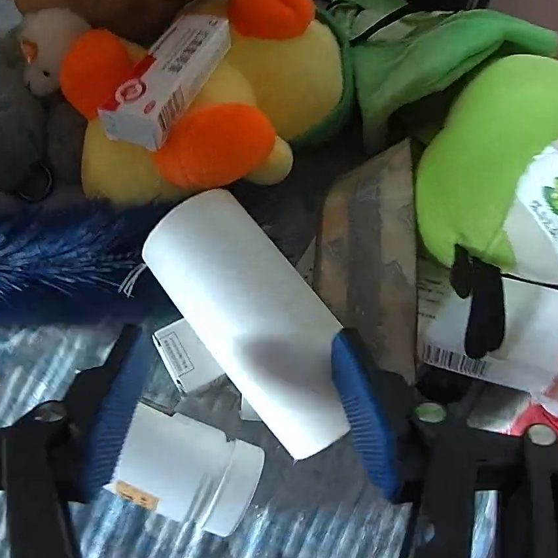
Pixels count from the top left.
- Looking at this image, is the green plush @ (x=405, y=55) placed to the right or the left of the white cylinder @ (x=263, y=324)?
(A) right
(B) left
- (A) right
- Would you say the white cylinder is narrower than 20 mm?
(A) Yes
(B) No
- (B) No
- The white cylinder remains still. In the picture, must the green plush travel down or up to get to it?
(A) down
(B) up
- (A) down
